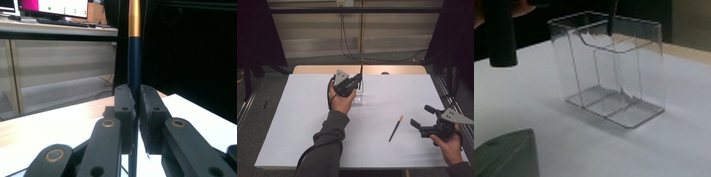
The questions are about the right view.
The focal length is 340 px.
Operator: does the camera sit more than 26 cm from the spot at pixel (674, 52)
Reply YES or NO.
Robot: YES
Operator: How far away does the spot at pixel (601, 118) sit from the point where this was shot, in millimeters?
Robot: 396 mm
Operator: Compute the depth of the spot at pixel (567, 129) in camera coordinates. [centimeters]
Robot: 38.5 cm
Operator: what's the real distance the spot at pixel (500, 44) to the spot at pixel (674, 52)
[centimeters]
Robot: 38.1 cm
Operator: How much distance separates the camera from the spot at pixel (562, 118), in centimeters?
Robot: 41.0 cm
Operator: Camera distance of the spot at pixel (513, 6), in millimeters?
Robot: 333 mm
